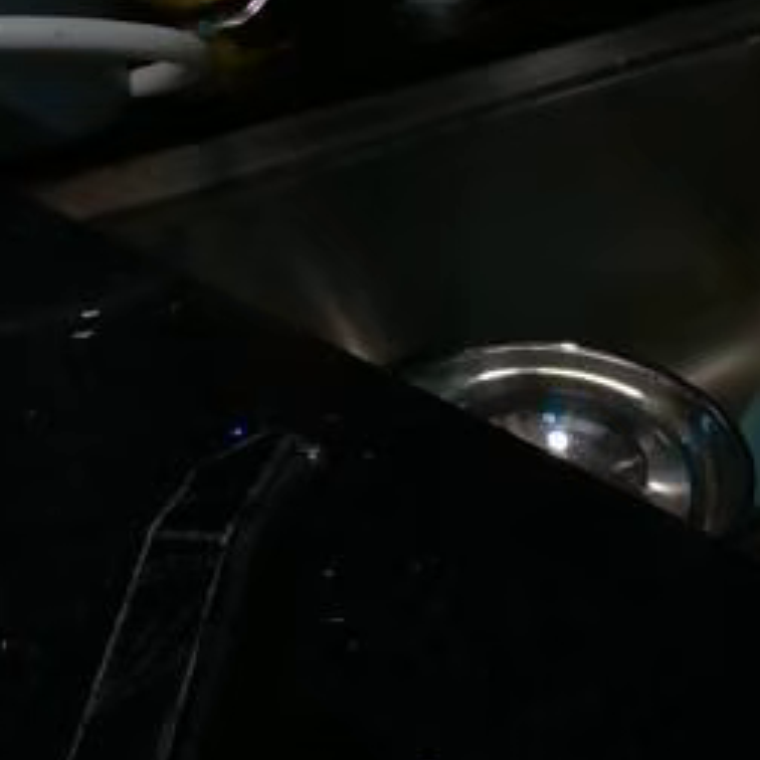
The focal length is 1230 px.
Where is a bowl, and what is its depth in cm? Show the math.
Location: (580, 432)
Opposite edges: (476, 346), (754, 485)
Apparent span = √((754 - 476)² + (485 - 346)²) = 311 px
True span ≈ 14.2 cm
Depth = focal length × true span / apparent span = 1230 × 14.2 / 311 = 56.2 cm
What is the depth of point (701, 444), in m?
0.542
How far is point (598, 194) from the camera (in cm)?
62.8
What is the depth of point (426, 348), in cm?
57.9
